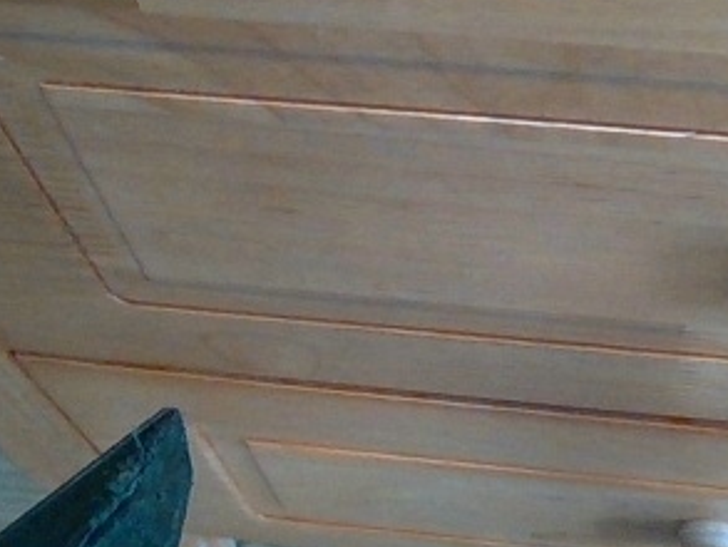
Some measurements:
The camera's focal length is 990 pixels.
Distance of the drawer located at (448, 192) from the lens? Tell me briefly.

I'd say 16.2 cm.

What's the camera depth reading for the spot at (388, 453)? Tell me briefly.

About 27.7 cm.

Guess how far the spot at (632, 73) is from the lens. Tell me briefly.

Roughly 13.0 cm.

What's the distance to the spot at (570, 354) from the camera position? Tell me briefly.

It's about 20.2 cm away.

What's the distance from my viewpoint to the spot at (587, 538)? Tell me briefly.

It's roughly 31.1 cm from the lens.

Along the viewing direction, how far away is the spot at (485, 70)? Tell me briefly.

13.6 cm from the camera.

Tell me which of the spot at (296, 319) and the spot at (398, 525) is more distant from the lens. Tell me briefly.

The farther one is the spot at (398, 525).

